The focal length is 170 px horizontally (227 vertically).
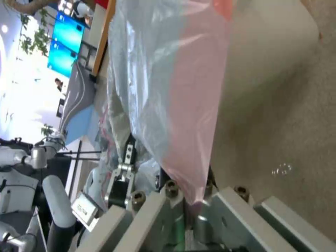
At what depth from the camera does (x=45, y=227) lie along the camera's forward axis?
142.1 centimetres

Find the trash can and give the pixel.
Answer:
(266,52)

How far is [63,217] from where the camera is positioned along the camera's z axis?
1126mm

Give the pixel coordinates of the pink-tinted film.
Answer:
[191,140]
